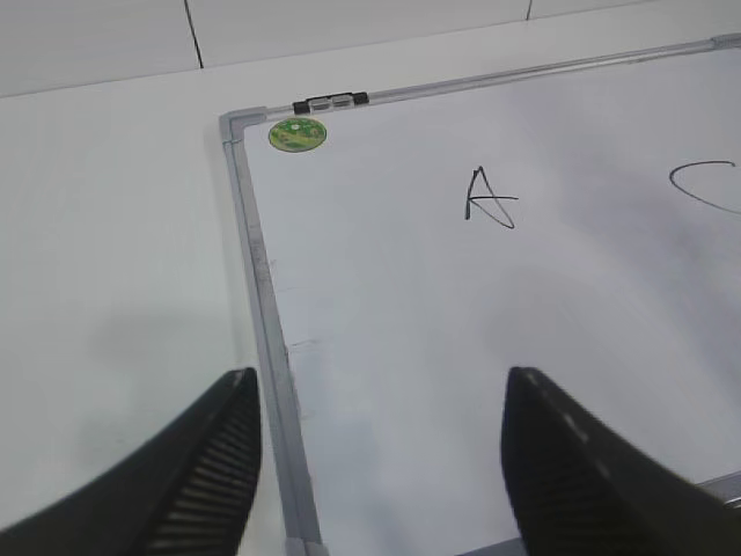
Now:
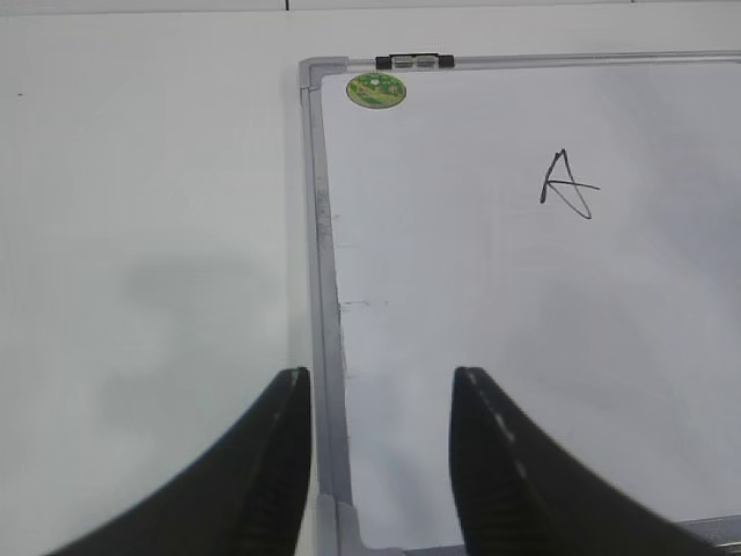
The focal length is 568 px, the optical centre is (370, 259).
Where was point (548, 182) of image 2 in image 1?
[470, 199]
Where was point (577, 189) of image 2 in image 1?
[498, 202]
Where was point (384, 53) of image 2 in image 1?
[301, 99]
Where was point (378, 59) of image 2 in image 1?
[295, 105]
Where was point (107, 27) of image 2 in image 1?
[21, 108]
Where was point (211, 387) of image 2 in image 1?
hidden
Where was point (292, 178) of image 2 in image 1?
[225, 231]
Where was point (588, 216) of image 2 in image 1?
[511, 225]
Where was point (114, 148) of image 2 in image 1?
[41, 228]
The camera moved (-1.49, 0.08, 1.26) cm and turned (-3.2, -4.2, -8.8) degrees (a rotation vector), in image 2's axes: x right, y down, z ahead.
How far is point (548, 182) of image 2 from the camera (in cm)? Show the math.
In image 1: (470, 199)
Lens distortion: small
Without the rotation = (470, 199) rotated by (3.2, 4.2, 8.8) degrees = (525, 185)
Parallax in x = 525 - 548 = -23 px
Pixels from centre = 525 - 370 = 155 px
Depth = (focal length · move right - pixels from centre · move ahead) / parallax = (568 · (-1.49) - 155 · 1.26) / (-23) = (-846.32 - 195.3) / (-23) = -1041.62 / (-23) = 45.3 cm
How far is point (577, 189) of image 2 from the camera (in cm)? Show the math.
In image 1: (498, 202)
Lens distortion: small
Without the rotation = (498, 202) rotated by (3.2, 4.2, 8.8) degrees = (553, 192)
Parallax in x = 553 - 577 = -24 px
Pixels from centre = 553 - 370 = 183 px
Depth = (focal length · move right - pixels from centre · move ahead) / parallax = (568 · (-1.49) - 183 · 1.26) / (-24) = (-846.32 - 230.58) / (-24) = -1076.9 / (-24) = 44.9 cm
